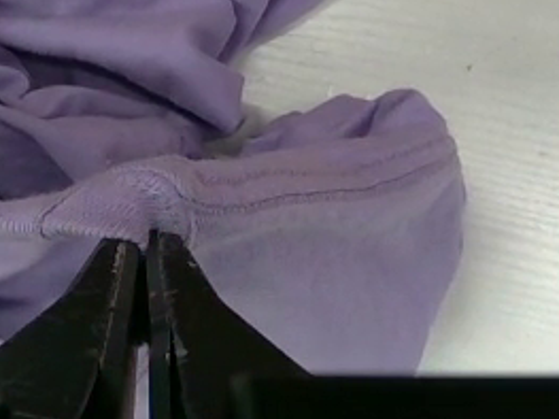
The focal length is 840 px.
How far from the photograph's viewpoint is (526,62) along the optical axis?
29.3 centimetres

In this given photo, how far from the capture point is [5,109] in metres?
0.259

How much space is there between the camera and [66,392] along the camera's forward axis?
77mm

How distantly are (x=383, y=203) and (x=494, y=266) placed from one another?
0.297 ft

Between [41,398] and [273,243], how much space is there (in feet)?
0.416

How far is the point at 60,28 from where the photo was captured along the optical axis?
0.882ft

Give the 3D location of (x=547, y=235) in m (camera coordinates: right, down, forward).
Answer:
(0.086, 0.007, 0.292)

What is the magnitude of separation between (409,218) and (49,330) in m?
0.148

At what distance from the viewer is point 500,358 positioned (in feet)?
0.962

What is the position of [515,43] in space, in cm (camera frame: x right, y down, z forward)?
(7.8, -5.6, 29.4)

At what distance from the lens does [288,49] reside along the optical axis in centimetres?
30.0

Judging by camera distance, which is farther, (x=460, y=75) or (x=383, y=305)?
(x=460, y=75)

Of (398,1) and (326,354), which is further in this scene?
(398,1)

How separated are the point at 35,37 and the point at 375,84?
118 mm

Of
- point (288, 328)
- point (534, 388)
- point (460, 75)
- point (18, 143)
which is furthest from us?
point (460, 75)

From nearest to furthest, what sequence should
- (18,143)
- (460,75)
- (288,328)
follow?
(288,328) < (18,143) < (460,75)

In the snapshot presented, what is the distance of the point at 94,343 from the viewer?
0.300 feet

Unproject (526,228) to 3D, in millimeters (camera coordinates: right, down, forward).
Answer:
(80, 5, 293)

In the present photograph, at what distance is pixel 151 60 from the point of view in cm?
26.8

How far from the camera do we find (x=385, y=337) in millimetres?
246

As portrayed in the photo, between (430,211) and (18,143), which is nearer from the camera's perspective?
(430,211)

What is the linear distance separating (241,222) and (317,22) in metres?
0.134
